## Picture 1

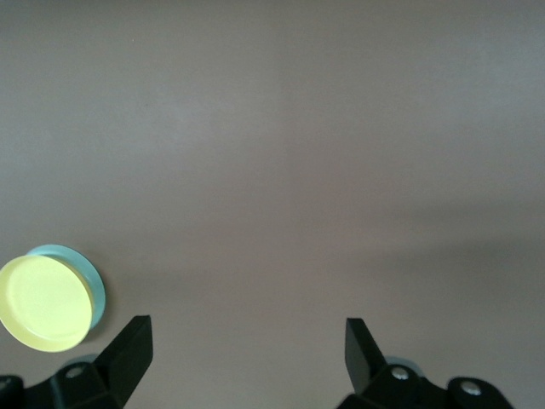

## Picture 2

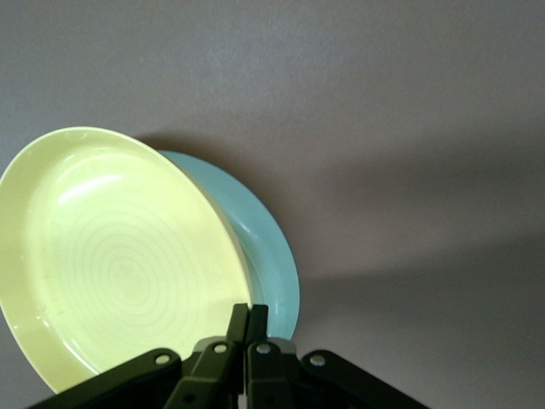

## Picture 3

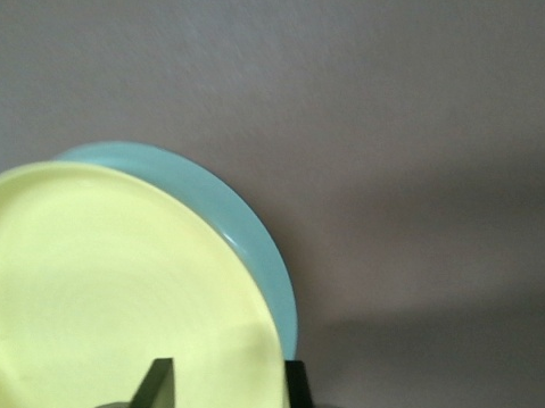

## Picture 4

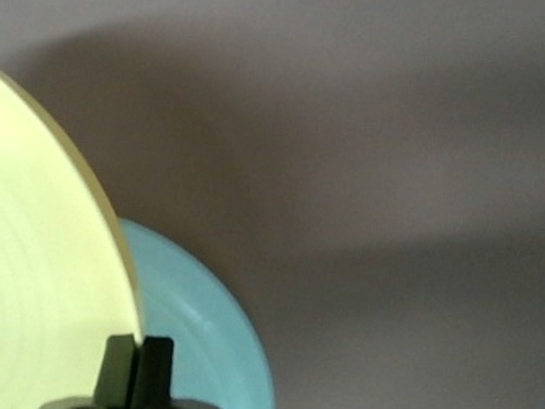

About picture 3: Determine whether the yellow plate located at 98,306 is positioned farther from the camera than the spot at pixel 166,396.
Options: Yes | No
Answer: Yes
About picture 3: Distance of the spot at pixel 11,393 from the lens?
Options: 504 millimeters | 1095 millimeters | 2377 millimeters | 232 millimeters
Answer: 232 millimeters
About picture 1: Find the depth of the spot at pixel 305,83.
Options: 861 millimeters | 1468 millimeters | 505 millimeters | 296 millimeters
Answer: 505 millimeters
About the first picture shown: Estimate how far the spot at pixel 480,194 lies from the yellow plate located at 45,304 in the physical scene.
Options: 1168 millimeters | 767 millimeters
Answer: 767 millimeters
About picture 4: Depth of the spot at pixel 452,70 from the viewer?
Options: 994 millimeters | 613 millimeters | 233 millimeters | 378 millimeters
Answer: 233 millimeters
